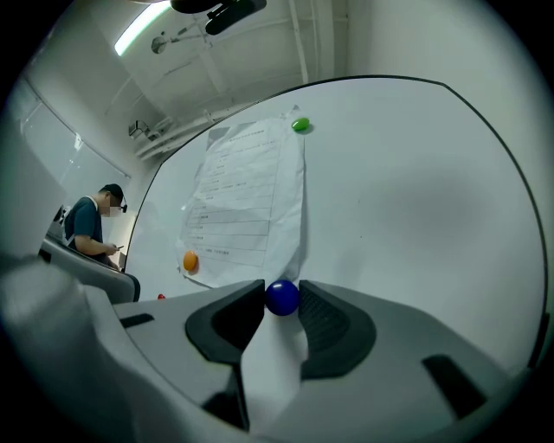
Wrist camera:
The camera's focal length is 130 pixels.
[request] How far does the camera sit from the blue magnet @ column 283, row 298? (in inches)
[reply] Roughly 4.1 inches.
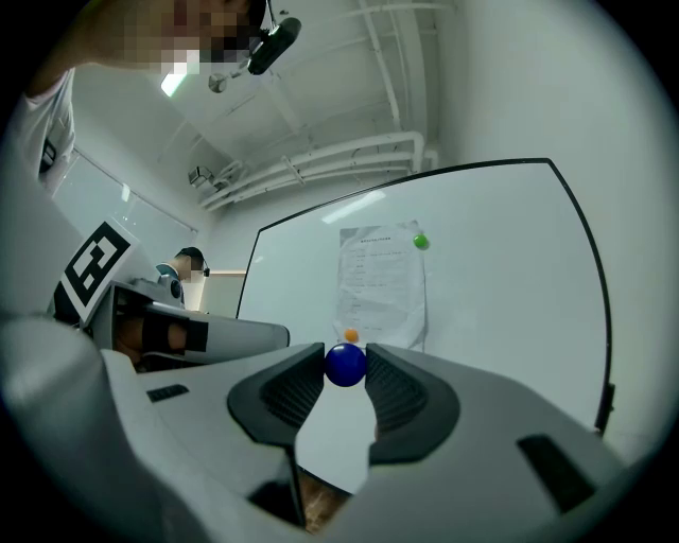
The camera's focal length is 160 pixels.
[request] How far does the camera sit from the point at column 394, row 170? (in inches)
[reply] Roughly 60.8 inches.
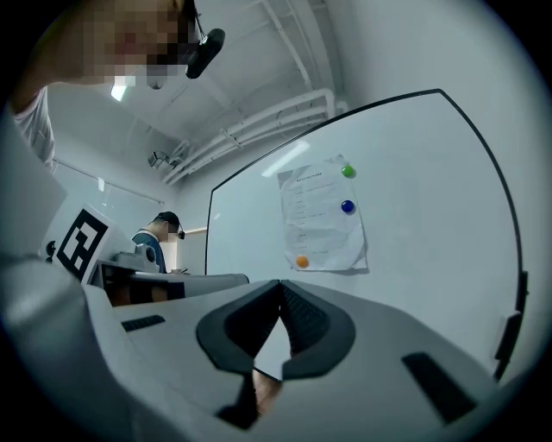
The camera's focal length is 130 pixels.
[request] How far does the camera sit from the sheet @ column 321, row 219? (in inches)
[reply] Roughly 12.8 inches.
